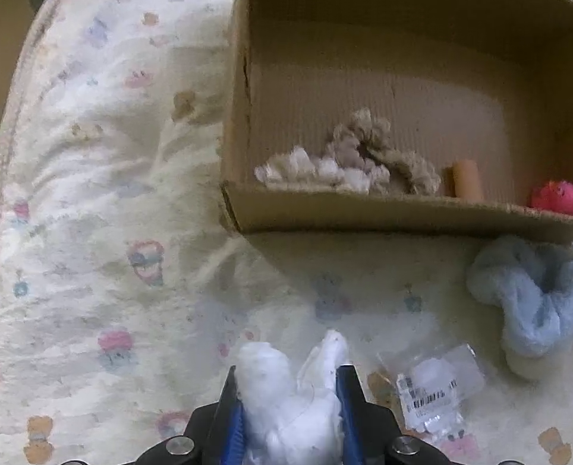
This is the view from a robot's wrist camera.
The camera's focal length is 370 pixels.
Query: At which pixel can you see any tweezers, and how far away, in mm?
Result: The camera can't see the tweezers from here.
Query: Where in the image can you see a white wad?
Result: [287, 424]
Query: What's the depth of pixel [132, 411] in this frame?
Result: 164 mm
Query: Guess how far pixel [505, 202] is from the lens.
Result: 245 mm
